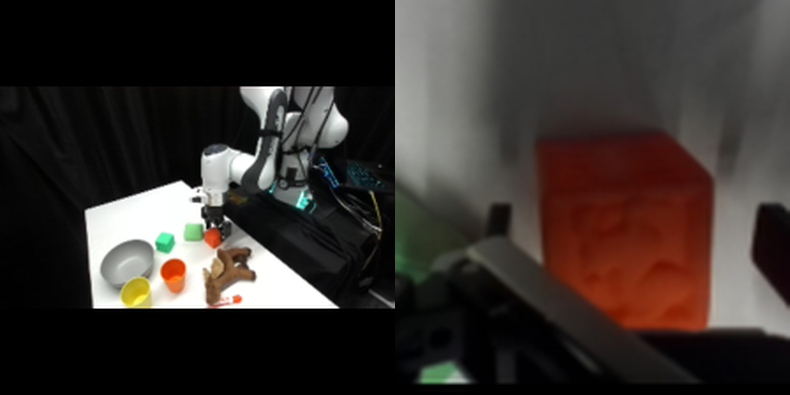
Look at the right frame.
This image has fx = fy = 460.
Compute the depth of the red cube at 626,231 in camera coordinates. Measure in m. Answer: Roughly 0.15 m from the viewpoint.
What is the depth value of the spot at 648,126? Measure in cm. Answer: Roughly 19 cm.
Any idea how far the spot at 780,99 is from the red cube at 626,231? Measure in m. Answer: Close to 0.09 m.
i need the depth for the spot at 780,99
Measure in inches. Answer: It's 8 in away.
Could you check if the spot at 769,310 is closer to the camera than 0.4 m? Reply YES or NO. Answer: YES.
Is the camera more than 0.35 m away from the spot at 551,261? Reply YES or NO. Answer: NO.
